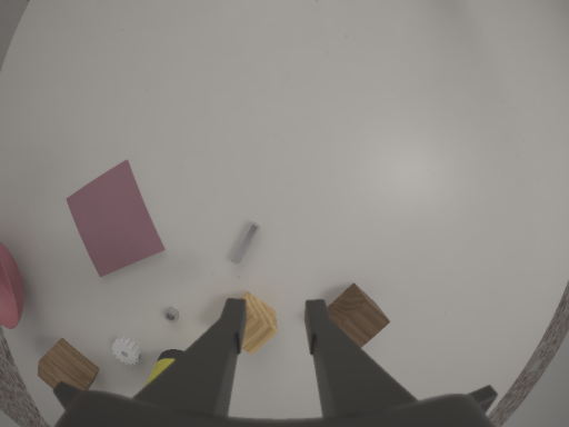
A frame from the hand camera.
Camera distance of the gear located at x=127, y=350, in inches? 8.0 inches
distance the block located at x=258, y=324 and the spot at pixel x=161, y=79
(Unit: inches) 8.3 inches
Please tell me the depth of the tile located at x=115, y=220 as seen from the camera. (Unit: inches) 7.4 inches
